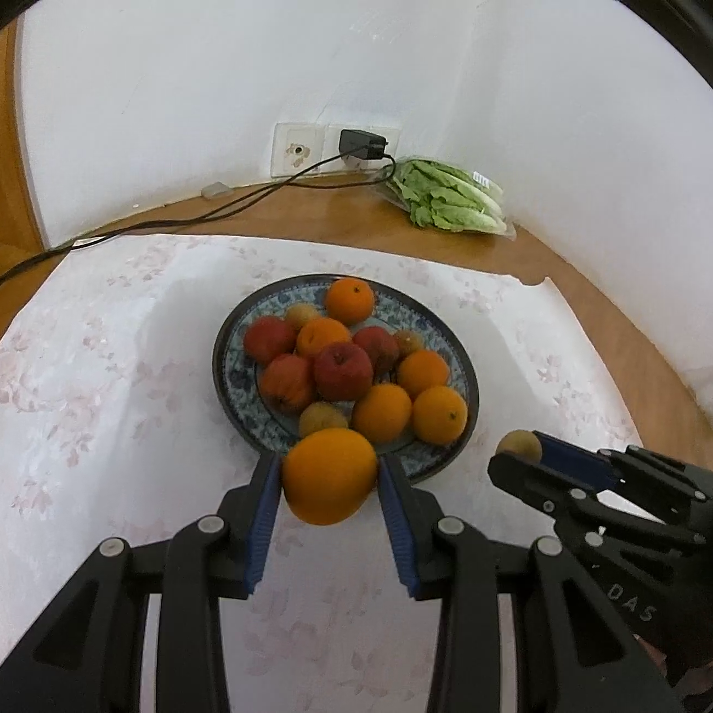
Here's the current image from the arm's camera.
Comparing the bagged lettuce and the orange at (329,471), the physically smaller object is the orange.
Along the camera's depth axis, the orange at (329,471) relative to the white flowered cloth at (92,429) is closer.
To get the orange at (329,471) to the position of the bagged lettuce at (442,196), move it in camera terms 16cm to the right, 29cm up and 30cm forward.
